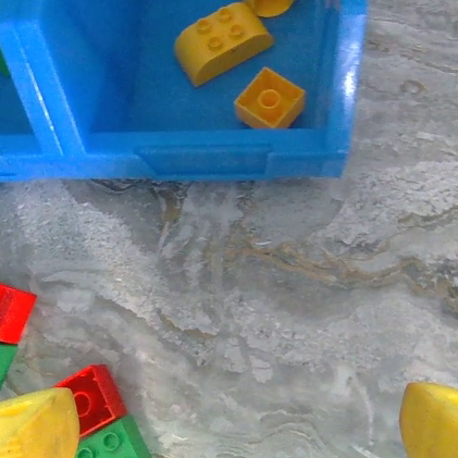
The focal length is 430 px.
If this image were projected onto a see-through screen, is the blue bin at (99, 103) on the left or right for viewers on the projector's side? Left
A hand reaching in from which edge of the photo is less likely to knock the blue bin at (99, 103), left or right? Right
